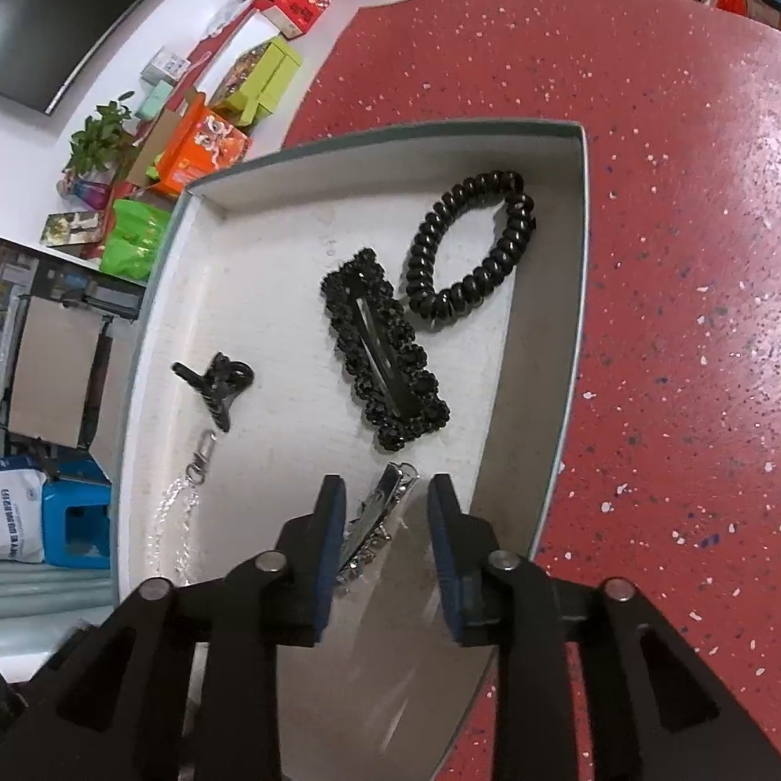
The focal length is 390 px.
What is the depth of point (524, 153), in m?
0.11
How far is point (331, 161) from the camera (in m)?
0.15
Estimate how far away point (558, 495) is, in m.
0.12
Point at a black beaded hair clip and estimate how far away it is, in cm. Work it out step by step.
Location: (385, 361)
Edges: (344, 366), (415, 333)
Apparent span = sqrt((415 - 344)^2 + (366 - 333)^2) = 78 px
True span ≈ 3.0 cm
Depth = focal length * true span / apparent span = 390 * 3.0 / 78 = 15.0 cm
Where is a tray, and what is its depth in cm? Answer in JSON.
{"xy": [374, 705], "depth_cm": 12.9}
